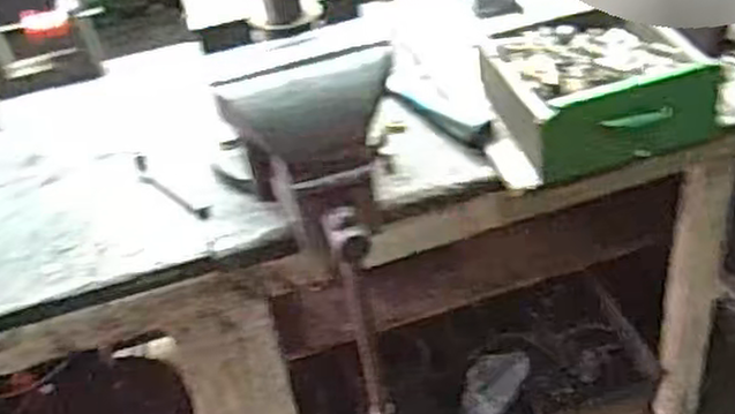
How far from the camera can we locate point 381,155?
46.92 inches

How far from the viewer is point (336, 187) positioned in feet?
3.10

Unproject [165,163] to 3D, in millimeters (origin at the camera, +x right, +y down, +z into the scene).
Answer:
(-293, -63, 1248)

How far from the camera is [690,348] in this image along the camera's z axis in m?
1.61

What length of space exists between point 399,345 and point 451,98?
58.1cm

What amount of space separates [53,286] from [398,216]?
1.521ft

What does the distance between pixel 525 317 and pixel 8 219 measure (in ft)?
3.19

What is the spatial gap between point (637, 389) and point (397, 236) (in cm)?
79.2

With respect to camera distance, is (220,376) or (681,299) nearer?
(220,376)

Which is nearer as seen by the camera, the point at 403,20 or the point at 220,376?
the point at 220,376

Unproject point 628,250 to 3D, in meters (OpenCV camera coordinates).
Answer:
(0.526, 0.088, 1.664)

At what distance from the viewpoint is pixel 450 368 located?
5.504ft

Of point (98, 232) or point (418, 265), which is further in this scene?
point (418, 265)

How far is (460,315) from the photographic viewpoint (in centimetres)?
166.9

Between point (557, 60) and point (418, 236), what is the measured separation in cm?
31.4

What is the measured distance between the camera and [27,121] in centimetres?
141.1

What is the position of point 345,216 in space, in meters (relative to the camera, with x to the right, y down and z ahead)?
(-0.023, 0.010, 0.915)

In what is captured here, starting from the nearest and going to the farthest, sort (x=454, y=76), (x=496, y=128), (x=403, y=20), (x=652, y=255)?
(x=496, y=128)
(x=454, y=76)
(x=403, y=20)
(x=652, y=255)

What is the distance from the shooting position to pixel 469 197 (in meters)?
1.19

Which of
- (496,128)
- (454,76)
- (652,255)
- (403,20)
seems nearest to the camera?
(496,128)

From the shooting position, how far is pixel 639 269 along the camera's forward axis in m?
1.67

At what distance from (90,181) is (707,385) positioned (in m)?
1.24

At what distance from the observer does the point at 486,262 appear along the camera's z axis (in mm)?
1613
